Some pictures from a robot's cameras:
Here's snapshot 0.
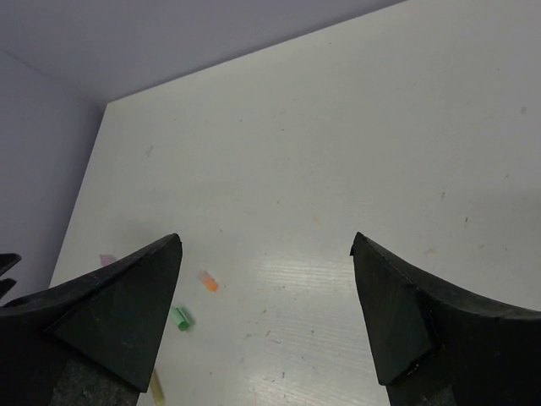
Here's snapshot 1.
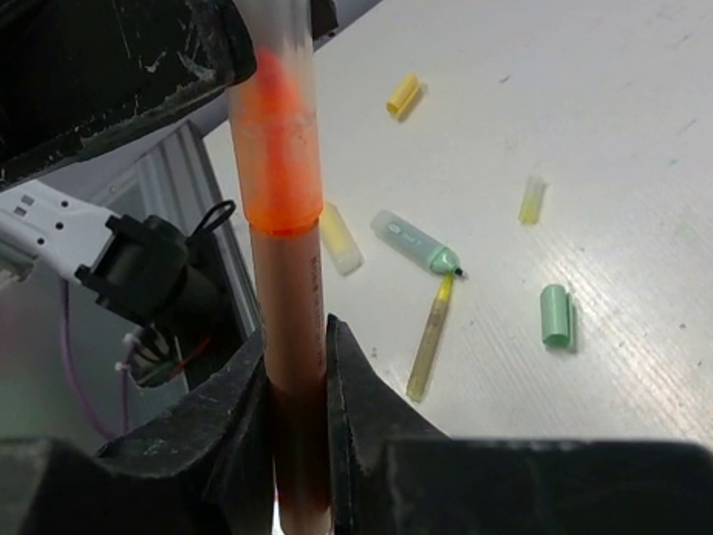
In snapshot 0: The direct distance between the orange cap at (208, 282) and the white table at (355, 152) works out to 286 millimeters.
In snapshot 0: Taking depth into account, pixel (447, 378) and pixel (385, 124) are 397 millimeters apart.
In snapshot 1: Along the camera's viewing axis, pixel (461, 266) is 503 millimeters out.
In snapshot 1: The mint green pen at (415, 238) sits 522 millimeters from the camera.
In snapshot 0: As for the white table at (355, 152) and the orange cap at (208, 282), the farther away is the orange cap.
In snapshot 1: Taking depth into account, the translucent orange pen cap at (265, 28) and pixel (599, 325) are 406 millimeters apart.
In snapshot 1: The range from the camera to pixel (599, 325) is 432 millimeters.
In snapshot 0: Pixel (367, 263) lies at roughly 125 millimeters from the camera.
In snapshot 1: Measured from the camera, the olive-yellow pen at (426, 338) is 485 millimeters away.
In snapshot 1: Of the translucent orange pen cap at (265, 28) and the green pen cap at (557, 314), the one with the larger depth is the green pen cap.
